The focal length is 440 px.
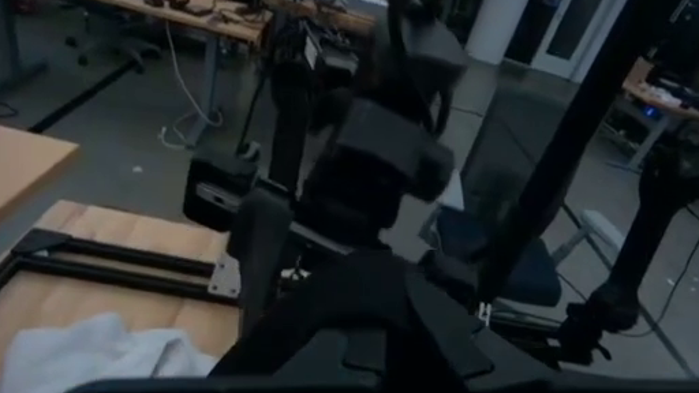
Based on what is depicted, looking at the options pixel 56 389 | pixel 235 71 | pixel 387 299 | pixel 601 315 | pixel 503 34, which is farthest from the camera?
pixel 503 34

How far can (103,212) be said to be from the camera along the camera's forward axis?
33.29 inches

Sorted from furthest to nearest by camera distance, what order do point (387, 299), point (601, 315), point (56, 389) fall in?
point (601, 315) → point (56, 389) → point (387, 299)

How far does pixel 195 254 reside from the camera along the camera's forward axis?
812 millimetres

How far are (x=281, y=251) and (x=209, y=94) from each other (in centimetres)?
290.0

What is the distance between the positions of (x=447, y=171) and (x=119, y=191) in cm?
229.4

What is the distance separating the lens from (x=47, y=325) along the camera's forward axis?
620 millimetres

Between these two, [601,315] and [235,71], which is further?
[235,71]

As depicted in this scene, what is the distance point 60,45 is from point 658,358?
4557 millimetres

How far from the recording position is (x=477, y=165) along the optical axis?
6.197 feet

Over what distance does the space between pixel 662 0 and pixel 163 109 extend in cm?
307.9

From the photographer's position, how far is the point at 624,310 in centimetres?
74.7

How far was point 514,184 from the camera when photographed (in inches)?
73.50

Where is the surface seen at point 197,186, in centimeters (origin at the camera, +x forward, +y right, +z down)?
(26.4, -9.0, -0.6)

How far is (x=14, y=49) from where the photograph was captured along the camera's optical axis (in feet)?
9.40

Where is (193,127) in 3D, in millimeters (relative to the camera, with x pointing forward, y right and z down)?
(2975, -1033, -454)

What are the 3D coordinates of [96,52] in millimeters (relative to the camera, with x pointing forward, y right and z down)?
(3579, -2001, -1137)

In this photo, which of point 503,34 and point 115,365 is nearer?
point 115,365

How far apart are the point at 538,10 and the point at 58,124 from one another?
5131mm

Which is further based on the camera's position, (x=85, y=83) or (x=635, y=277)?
(x=85, y=83)

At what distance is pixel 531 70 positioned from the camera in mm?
5603

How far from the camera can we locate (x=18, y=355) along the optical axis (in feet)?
1.59

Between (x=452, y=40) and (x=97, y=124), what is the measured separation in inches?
112.98
